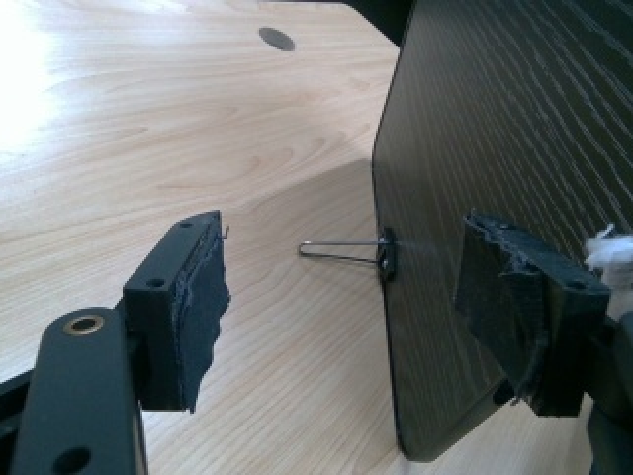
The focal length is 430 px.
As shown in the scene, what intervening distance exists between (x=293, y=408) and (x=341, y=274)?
0.376 feet

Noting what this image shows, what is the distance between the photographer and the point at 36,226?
247mm

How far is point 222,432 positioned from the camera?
0.226m

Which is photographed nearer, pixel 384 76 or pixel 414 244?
pixel 414 244

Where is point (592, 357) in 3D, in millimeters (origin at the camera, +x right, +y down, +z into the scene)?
(45, 19, 71)

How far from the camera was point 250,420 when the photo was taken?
0.236 meters

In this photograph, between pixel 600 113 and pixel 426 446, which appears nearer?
pixel 600 113

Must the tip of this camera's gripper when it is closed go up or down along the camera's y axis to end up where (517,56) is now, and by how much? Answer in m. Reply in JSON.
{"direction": "up", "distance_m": 0.077}

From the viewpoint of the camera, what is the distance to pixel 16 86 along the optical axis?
30.4 centimetres

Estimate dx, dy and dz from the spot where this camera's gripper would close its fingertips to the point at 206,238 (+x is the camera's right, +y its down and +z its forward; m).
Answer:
(-0.030, -0.002, -0.017)

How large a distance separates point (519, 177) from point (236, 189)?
223mm

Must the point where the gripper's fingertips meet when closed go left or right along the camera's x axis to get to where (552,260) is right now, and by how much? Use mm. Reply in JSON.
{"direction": "right", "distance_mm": 39}

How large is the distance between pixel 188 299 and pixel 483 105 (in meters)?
0.180

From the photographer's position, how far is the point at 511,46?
0.614 ft

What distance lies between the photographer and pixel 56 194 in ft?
0.871

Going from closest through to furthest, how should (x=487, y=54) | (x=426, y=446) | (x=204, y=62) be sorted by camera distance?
(x=487, y=54) < (x=426, y=446) < (x=204, y=62)

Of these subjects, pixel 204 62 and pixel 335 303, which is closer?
pixel 335 303

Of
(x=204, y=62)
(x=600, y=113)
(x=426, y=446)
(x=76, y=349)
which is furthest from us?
(x=204, y=62)

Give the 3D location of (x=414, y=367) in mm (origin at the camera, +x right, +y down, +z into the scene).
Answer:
(58, 77, 258)

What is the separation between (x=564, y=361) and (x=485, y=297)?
0.078 ft

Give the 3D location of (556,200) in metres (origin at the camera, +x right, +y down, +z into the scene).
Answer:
(0.072, -0.011, 0.131)

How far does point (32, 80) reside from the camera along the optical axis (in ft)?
1.028

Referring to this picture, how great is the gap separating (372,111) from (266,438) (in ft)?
1.307

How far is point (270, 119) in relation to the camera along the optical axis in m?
0.418

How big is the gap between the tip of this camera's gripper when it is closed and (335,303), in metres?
0.208

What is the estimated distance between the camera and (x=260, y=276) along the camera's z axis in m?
0.299

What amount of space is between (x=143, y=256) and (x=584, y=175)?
0.778ft
